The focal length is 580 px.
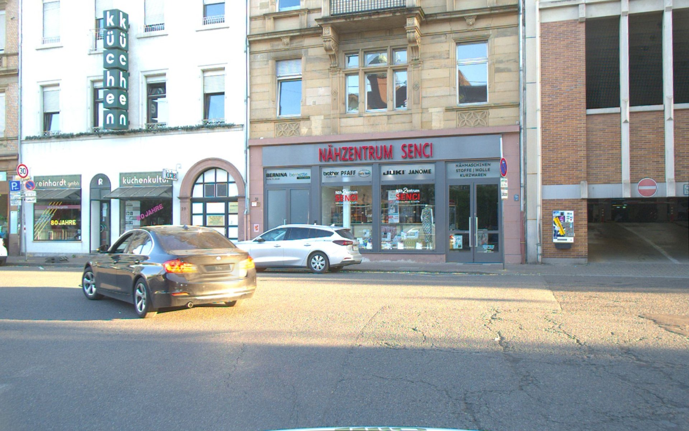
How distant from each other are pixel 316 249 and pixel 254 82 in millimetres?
8806

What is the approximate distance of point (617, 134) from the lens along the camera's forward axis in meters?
19.6

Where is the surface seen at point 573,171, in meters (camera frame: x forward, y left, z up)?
(19.69, -7.59, 1.32)

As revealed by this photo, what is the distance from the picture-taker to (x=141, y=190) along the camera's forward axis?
2459 cm

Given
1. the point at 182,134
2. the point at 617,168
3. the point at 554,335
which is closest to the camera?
the point at 554,335

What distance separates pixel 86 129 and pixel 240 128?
25.1 ft

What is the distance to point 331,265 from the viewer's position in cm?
1777

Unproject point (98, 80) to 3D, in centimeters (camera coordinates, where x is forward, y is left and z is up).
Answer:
(2581, 1121, 559)

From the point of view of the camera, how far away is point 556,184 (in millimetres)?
19945

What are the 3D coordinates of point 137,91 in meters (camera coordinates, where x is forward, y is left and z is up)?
(25.15, 9.22, 4.99)

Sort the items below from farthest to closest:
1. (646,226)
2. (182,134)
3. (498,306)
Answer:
(646,226) > (182,134) > (498,306)

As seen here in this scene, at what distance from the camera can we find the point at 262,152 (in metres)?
23.3

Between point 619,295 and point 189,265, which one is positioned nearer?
point 189,265

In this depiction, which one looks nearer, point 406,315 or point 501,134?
point 406,315

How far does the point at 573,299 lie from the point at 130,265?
793cm

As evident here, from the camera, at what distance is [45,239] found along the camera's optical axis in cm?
2718

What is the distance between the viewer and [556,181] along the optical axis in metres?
19.8

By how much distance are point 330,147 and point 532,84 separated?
25.1 ft

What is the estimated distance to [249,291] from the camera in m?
9.32

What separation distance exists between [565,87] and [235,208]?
13365mm

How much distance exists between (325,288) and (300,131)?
11.1 m

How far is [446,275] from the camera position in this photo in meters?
16.8
